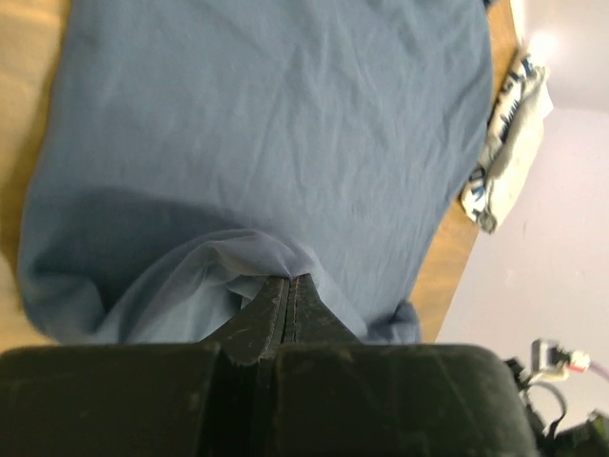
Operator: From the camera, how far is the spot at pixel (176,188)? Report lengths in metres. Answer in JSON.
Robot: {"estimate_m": 0.191}
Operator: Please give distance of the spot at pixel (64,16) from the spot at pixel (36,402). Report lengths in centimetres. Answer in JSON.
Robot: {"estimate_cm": 15.2}
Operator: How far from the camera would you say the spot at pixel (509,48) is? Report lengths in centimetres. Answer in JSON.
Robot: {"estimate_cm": 54.0}
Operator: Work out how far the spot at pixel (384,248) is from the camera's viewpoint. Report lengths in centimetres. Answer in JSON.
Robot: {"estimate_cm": 42.6}
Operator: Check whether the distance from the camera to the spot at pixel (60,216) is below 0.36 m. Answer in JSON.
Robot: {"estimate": true}
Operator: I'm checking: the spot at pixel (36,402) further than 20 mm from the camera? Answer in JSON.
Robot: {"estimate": true}
